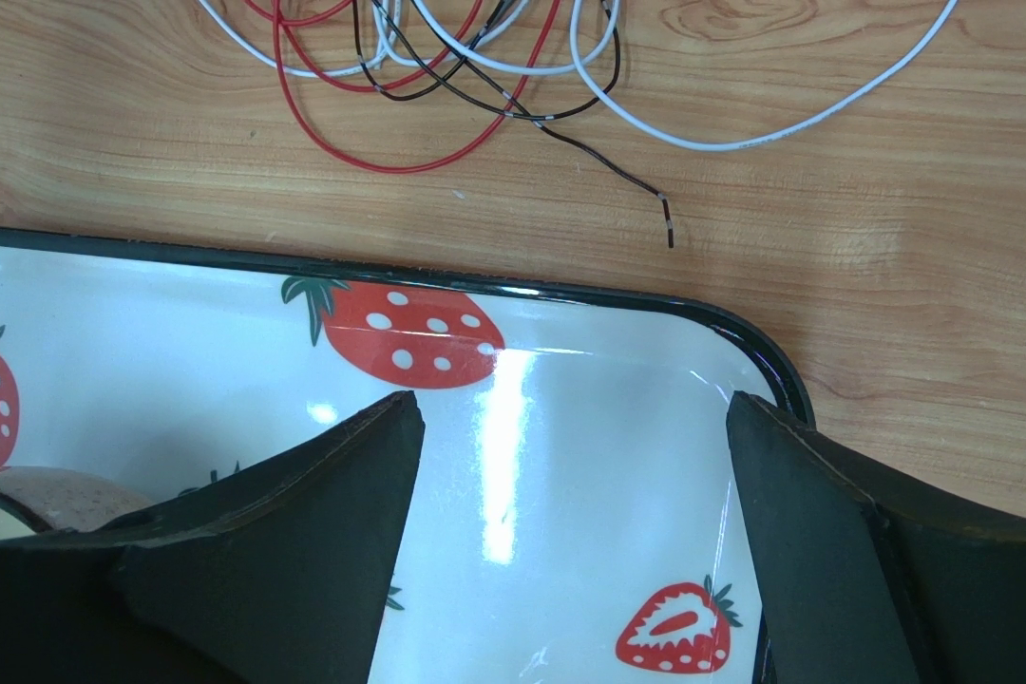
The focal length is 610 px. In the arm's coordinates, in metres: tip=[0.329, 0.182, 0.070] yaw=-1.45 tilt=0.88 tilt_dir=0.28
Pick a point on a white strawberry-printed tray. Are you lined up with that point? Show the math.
White strawberry-printed tray: pixel (166, 367)
Where the gripper would land if it went straight down: (604, 390)
Error right in the picture ≈ -0.168 m
Error up in the picture ≈ 0.006 m
Picture right, in the arm's axes = (cos(yaw), sin(yaw)) = (cos(-1.45), sin(-1.45)) = (0.121, -0.993)
Picture up, in the arm's axes = (-sin(yaw), cos(yaw)) = (0.993, 0.121)
Move = error right · picture right + error up · picture up = -0.168 · (0.121, -0.993) + 0.006 · (0.993, 0.121) = (-0.014, 0.168) m
Goal = tip + move = (0.329, 0.182) + (-0.014, 0.168) = (0.315, 0.350) m
Distance to move = √((-0.014)² + 0.168²) = 0.169 m
Lined up (within 0.02 m)? 0.169 ≥ 0.02, so no
